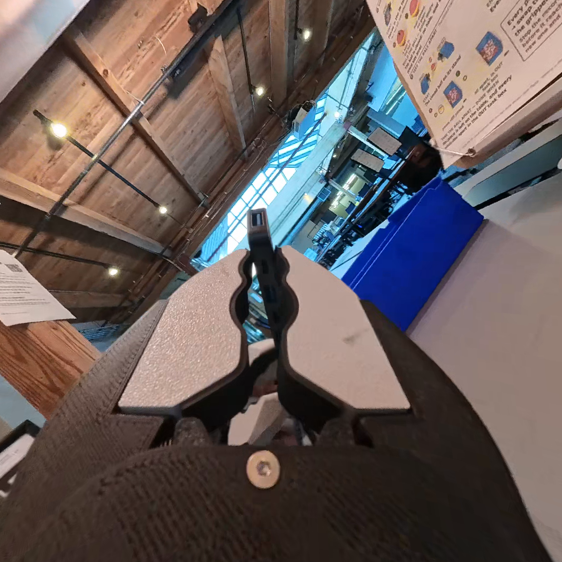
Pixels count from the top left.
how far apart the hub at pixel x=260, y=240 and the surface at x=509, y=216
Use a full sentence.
The actual distance between the hub at pixel x=260, y=240 and the surface at x=509, y=216 is close to 453 millimetres.
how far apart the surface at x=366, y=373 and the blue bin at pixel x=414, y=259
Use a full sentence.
The actual distance between the surface at x=366, y=373 and the blue bin at pixel x=414, y=259 is close to 446 millimetres.
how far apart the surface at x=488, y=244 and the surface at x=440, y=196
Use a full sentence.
The actual distance between the surface at x=488, y=244 and the surface at x=440, y=196 is close to 111 millimetres.
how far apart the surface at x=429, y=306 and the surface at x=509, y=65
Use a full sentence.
The actual distance between the surface at x=429, y=306 and the surface at x=509, y=65 is close to 300 millimetres.
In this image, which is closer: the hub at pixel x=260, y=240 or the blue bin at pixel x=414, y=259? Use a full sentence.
Of the blue bin at pixel x=414, y=259 and the hub at pixel x=260, y=240, the one nearer the lens is the hub.
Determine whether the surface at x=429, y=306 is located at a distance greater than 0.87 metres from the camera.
No
